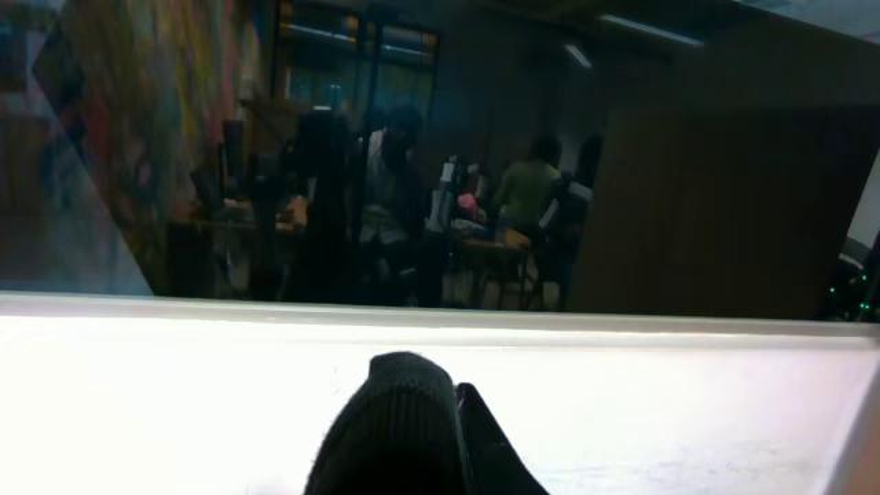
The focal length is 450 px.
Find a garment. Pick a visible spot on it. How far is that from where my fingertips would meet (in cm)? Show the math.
Where the fingertips would meet: pixel (438, 406), depth ≈ 9.5 cm
Garment: pixel (530, 176), depth ≈ 53.8 cm
Forward = object depth − fingertip depth = 53.8 − 9.5 = 44.3 cm
Right of the fingertips ≈ 10.5 cm
Down from the fingertips ≈ -12.0 cm
Total distance = √(forward² + right² + down²) = √(44.3² + 10.5² + (-12.0)²) = 47.1 cm
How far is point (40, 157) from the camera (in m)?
0.392
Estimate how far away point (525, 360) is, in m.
0.567
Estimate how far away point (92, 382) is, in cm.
44.1
